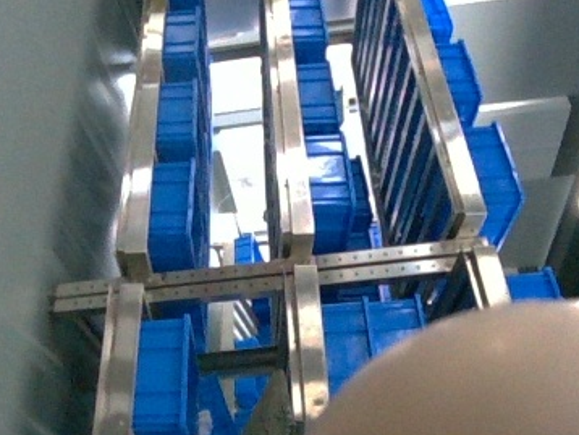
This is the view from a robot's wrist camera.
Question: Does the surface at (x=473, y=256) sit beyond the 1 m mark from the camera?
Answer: Yes

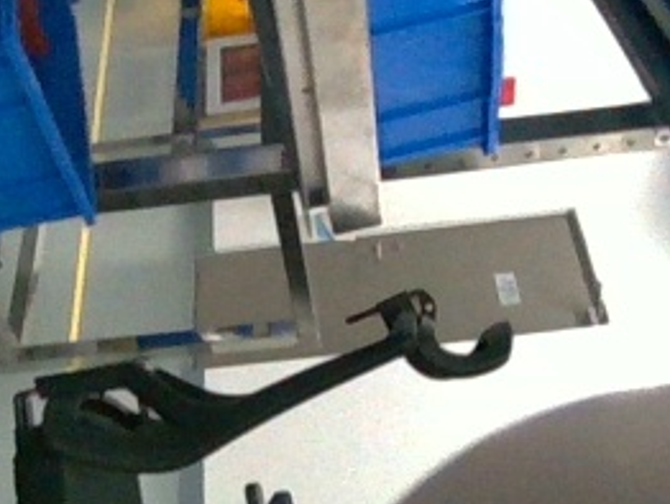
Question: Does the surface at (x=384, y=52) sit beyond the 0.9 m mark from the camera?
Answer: Yes

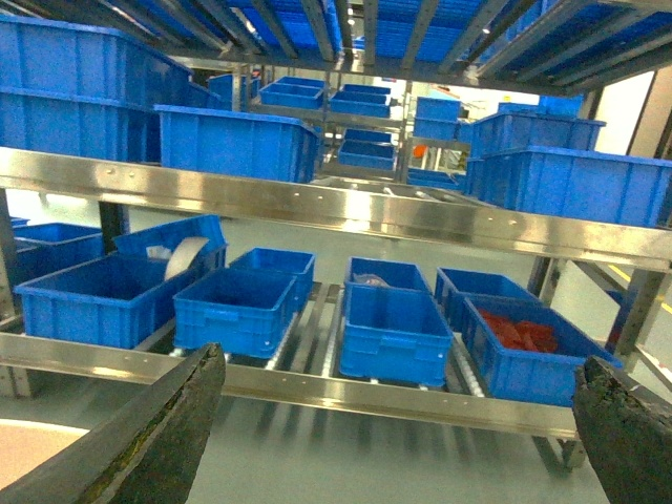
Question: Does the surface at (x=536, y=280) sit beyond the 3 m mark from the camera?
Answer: No

